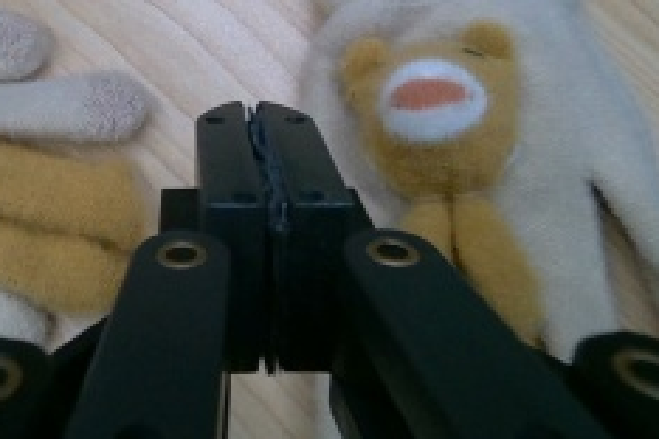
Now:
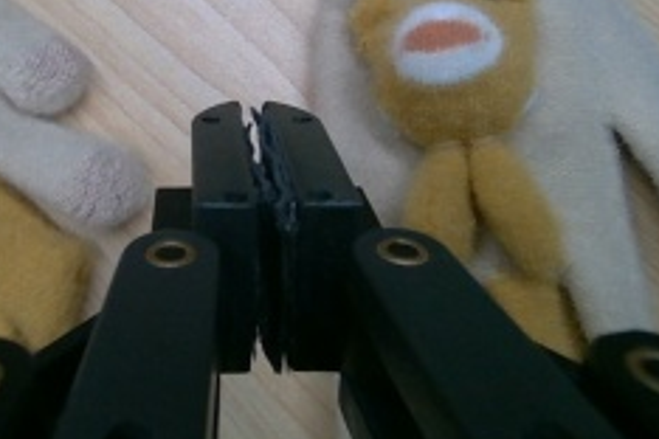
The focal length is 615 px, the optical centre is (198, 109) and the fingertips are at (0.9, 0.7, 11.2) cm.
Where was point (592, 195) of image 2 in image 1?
[570, 249]
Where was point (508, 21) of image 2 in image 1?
[492, 79]
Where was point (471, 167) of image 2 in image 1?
[454, 222]
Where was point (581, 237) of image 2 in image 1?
[559, 292]
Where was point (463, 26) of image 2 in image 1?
[448, 85]
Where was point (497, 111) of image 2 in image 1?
[480, 168]
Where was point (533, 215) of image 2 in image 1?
[512, 272]
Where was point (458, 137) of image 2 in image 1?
[442, 191]
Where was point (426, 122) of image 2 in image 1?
[411, 176]
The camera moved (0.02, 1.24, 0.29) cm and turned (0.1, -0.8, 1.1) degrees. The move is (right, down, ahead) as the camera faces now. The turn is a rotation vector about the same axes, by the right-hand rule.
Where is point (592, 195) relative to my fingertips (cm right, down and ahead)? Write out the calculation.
In image 1: (570, 249)
Lens distortion: small
Corrected for the turn = (570, 249) rotated by (-0.1, 0.8, -1.1) degrees = (585, 244)
Parallax in y = 244 - 195 = 49 px
Pixels from centre = 244 - 109 = 135 px
Depth = (focal length * move down - pixels from centre * move ahead) / parallax = (615 * 1.24 - 135 * 0.29) / 49 = (762.6 - 39.15) / 49 = 723.45 / 49 = 14.8 cm
Right of the camera = (x - centre x) * depth / focal length = (592 - 198) * 14.8 / 615 = 9.5 cm
Down from the camera = (y - centre y) * depth / focal length = (195 - 109) * 14.8 / 615 = 2.1 cm
From the fingertips = (right, down, depth) - fingertips = (9.5, 2.1, 14.8) - (0.9, 0.7, 11.2) = (8.6, 1.4, 3.6) cm
Would closing now pinch that exact spot? no
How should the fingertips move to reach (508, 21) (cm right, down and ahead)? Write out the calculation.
In image 1: (492, 79)
Lens distortion: small
Corrected for the turn = (492, 79) rotated by (-0.1, 0.8, -1.1) degrees = (502, 74)
Parallax in y = 74 - 21 = 53 px
Pixels from centre = 74 - 109 = -35 px
Depth = (focal length * move down - pixels from centre * move ahead) / parallax = (615 * 1.24 - (-35) * 0.29) / 53 = (762.6 - (-10.15)) / 53 = 772.75 / 53 = 14.6 cm
Right of the camera = (x - centre x) * depth / focal length = (508 - 198) * 14.6 / 615 = 7.4 cm
Down from the camera = (y - centre y) * depth / focal length = (21 - 109) * 14.6 / 615 = -2.1 cm
From the fingertips = (right, down, depth) - fingertips = (7.4, -2.1, 14.6) - (0.9, 0.7, 11.2) = (6.5, -2.8, 3.4) cm
Would closing now pinch that exact spot? no
